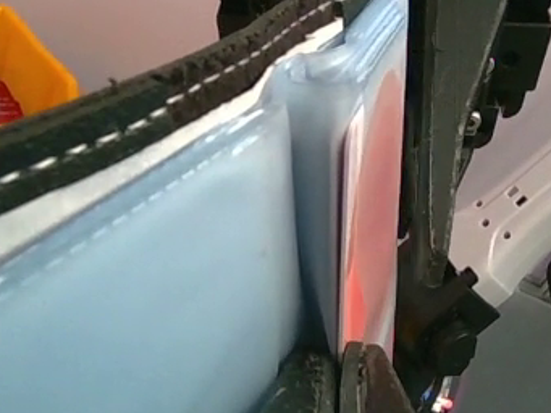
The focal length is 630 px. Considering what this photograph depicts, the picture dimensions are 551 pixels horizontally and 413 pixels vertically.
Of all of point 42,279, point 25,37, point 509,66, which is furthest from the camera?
point 25,37

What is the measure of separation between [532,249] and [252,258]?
0.397 meters

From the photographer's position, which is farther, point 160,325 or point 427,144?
point 427,144

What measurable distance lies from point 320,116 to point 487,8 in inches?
3.71

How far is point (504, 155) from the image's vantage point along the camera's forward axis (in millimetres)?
735

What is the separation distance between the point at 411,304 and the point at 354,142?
0.386 m

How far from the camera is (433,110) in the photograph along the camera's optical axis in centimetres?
14.4

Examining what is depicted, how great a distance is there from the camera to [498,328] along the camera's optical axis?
27.11 inches

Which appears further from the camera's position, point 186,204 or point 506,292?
point 506,292

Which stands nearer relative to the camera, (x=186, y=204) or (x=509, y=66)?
(x=186, y=204)

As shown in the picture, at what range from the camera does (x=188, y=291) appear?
70 mm

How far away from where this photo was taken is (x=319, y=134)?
3.23 inches

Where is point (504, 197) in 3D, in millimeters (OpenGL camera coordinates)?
(164, 6, -440)

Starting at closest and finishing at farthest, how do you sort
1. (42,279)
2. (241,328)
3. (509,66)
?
(42,279), (241,328), (509,66)

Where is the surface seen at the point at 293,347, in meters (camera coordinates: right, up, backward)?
(0.003, -0.020, -0.092)

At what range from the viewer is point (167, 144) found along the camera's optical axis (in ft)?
0.209

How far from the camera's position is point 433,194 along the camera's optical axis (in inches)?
5.47

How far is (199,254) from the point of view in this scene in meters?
0.070

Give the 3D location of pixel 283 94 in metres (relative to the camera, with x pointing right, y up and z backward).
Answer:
(0.001, 0.014, -0.079)

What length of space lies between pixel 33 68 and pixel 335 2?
23.29 inches

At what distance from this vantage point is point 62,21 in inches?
28.79
